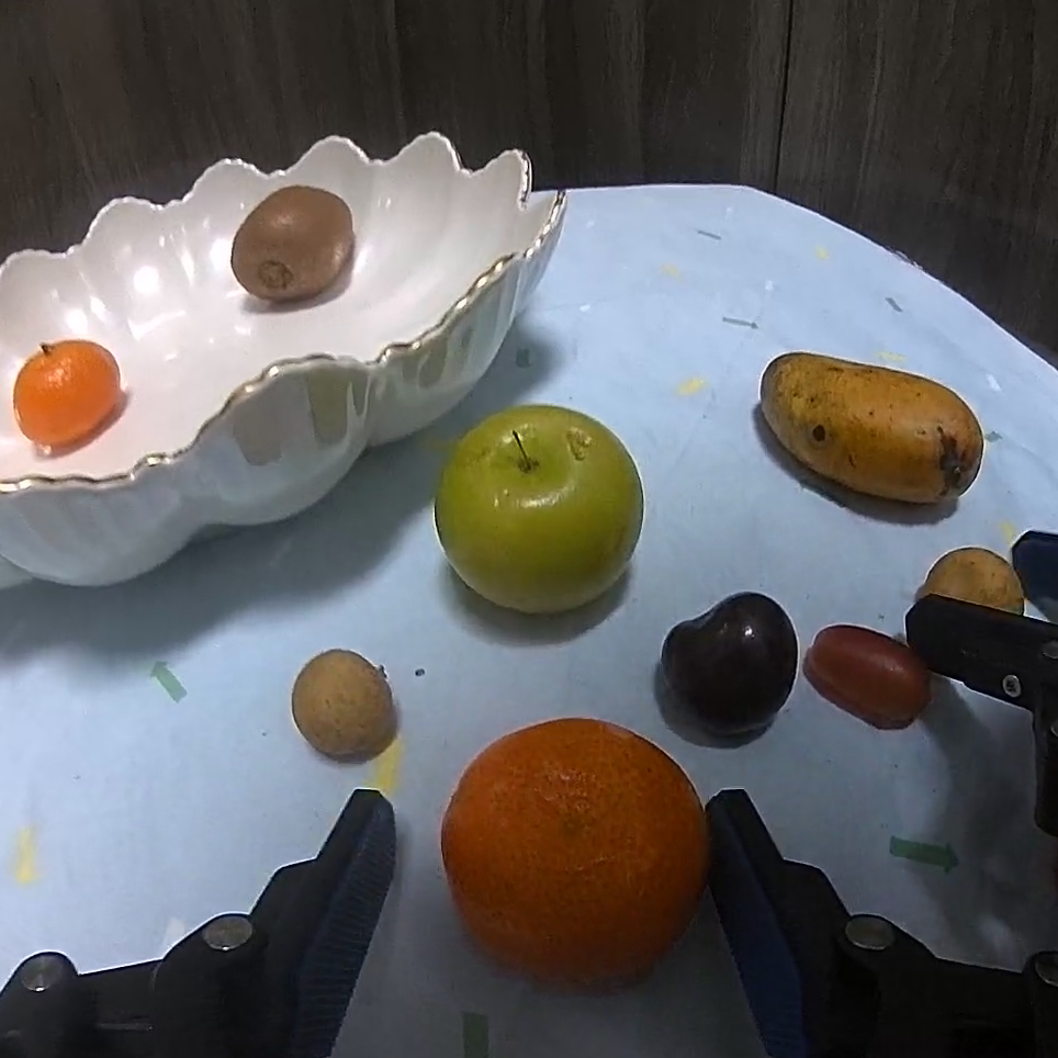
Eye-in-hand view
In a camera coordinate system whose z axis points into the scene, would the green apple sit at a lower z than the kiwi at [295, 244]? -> yes
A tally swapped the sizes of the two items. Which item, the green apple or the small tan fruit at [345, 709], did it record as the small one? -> the green apple
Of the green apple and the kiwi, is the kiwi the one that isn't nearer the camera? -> yes
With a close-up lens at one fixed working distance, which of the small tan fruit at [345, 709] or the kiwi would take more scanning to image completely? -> the kiwi
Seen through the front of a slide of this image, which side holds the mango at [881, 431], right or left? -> right
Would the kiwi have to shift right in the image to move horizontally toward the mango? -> yes
